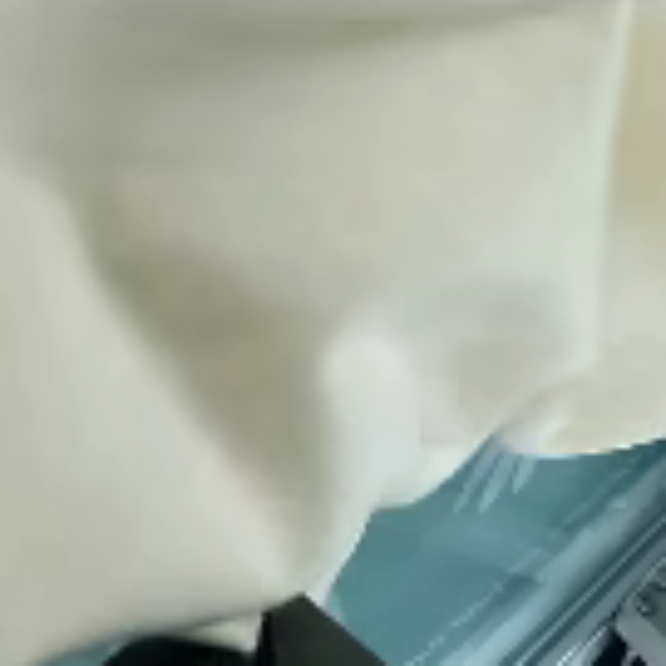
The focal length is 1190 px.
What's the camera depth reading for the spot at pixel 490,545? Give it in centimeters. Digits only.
38.0
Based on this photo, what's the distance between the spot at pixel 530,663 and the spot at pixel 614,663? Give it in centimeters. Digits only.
13.4
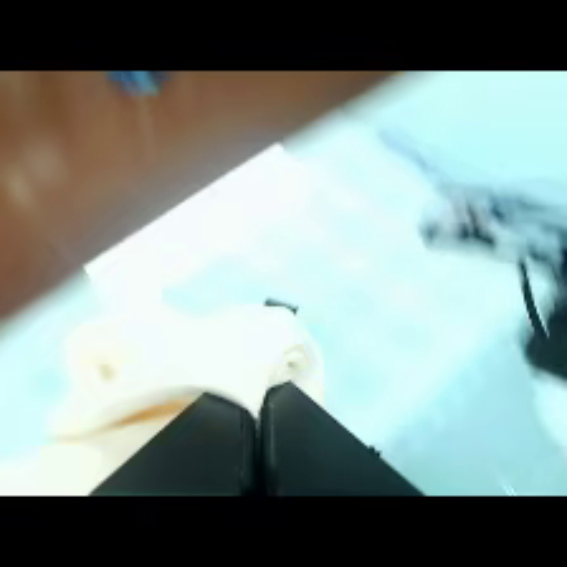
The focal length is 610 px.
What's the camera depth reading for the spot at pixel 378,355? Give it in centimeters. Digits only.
61.8
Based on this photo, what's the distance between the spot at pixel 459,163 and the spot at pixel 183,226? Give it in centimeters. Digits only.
35.5
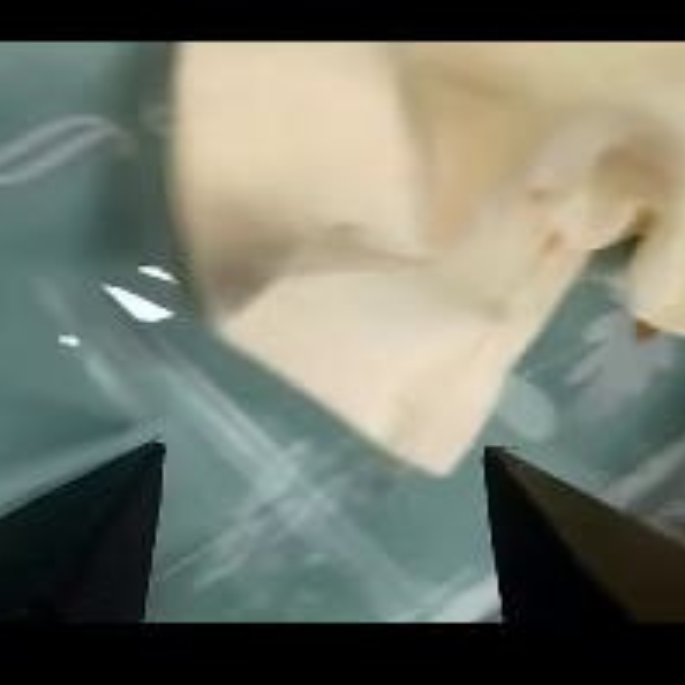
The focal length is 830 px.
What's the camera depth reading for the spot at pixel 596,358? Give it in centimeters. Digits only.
31.9
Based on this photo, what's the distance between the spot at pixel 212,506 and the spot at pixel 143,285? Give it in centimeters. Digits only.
7.2
